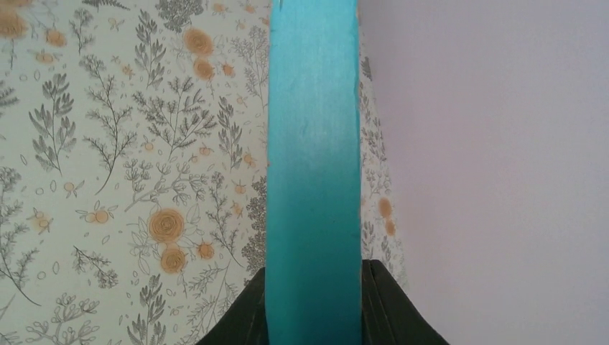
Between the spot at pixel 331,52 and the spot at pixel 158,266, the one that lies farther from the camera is the spot at pixel 158,266.
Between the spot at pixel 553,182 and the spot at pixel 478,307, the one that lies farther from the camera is the spot at pixel 478,307.
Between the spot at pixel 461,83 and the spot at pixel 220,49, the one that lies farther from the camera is the spot at pixel 461,83.
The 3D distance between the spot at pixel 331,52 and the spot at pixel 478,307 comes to 56.4 cm.
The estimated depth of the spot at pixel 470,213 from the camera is 51.4 cm.
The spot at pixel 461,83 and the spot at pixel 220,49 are 40.2 cm apart.
